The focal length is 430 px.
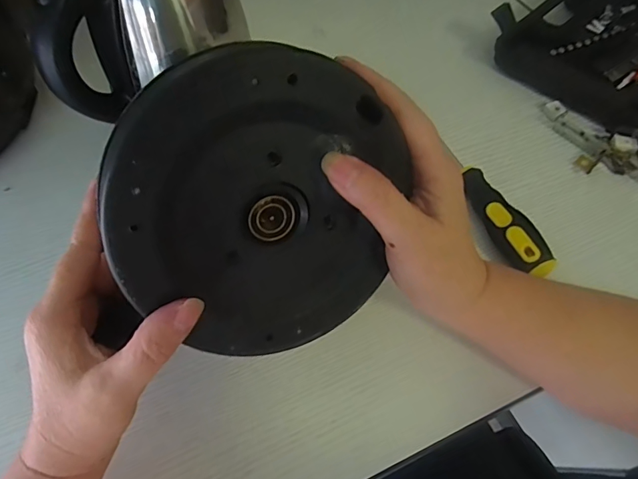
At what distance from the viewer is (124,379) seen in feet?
0.63

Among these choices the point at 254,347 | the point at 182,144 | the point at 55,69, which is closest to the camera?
the point at 182,144

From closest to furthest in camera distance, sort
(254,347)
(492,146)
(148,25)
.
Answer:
(254,347) → (148,25) → (492,146)

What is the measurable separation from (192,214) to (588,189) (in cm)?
34.9

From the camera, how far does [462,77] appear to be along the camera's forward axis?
465mm

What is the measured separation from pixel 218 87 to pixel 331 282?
11.6cm

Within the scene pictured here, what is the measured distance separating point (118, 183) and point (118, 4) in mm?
238

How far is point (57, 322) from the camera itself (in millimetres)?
200

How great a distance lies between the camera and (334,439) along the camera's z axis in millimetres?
281

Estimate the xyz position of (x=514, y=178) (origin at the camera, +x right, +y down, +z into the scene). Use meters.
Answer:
(0.172, -0.054, 0.389)

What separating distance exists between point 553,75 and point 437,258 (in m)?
0.33

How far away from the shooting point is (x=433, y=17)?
20.74 inches

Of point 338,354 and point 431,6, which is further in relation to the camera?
point 431,6

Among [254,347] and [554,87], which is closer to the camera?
[254,347]

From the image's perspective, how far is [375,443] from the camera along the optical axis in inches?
11.15

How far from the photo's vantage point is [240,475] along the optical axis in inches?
10.56

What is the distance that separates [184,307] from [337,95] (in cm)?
11.7

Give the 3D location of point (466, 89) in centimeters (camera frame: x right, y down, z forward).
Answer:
(15.1, -15.3, 45.1)

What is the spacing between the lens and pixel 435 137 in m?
0.22

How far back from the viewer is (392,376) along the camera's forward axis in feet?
0.99

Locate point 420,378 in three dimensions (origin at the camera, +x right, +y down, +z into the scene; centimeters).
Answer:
(7.0, 9.6, 30.2)

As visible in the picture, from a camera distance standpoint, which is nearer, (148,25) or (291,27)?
(148,25)

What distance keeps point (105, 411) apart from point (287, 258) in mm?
110
